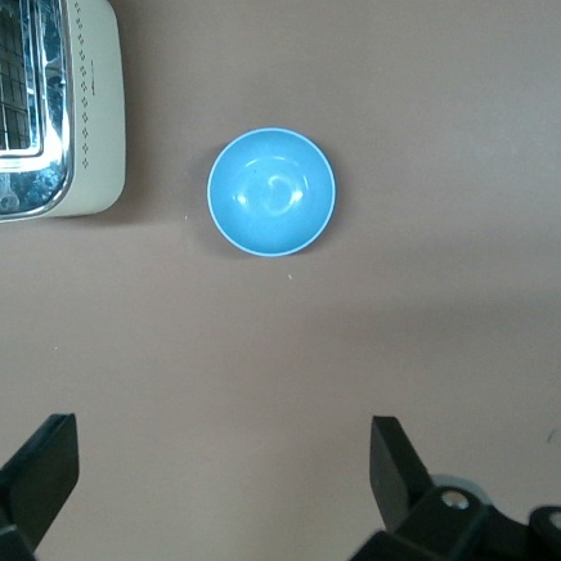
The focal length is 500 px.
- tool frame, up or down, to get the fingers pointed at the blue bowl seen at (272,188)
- Up.
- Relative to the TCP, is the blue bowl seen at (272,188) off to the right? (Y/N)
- Y.
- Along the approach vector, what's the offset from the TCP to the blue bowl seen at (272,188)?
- 40 centimetres.
